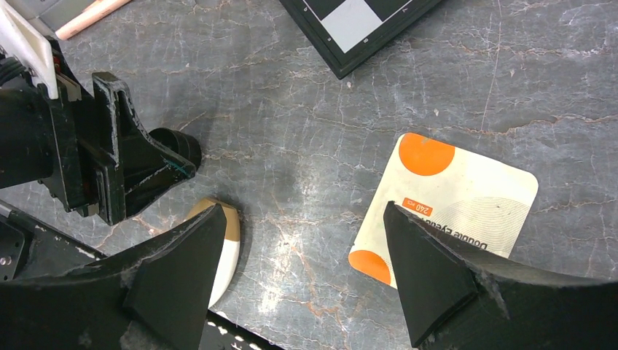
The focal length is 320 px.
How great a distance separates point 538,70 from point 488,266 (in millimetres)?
211

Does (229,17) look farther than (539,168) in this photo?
Yes

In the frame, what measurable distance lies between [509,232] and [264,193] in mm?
188

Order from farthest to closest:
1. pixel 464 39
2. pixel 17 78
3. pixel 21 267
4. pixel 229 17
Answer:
pixel 21 267, pixel 229 17, pixel 464 39, pixel 17 78

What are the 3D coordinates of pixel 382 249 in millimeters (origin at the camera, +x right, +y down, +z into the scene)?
(57, 56, 239)

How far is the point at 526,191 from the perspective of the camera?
214 millimetres

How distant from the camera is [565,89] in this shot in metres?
0.214

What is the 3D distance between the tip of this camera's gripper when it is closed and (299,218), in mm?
116

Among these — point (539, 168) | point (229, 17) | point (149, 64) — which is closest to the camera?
point (539, 168)

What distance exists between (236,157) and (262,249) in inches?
3.38

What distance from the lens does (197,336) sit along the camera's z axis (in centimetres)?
11.1

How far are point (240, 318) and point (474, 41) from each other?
0.957 ft

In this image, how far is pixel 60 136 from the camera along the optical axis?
177mm

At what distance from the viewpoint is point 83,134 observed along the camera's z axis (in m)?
0.198

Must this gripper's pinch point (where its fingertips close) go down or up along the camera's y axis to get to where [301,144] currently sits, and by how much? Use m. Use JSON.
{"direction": "up", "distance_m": 0.044}

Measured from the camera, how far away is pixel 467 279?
7.2cm

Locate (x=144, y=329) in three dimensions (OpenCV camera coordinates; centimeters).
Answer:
(-3.9, 3.7, 7.5)

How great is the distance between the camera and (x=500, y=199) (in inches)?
8.57

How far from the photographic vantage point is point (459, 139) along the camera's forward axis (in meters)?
0.232

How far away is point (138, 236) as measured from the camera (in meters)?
0.315

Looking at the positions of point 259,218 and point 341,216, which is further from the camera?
point 259,218

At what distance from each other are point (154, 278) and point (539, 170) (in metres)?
0.241

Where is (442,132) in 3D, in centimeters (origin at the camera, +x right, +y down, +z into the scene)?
(10.2, -3.3, 23.6)

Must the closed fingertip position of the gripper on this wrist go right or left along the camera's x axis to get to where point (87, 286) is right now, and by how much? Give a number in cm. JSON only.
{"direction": "left", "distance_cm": 3.8}

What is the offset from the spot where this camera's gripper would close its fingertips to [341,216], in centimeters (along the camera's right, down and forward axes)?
(2.9, 1.5, 10.4)

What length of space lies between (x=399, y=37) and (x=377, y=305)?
21.1 centimetres

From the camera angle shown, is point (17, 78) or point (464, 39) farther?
point (464, 39)
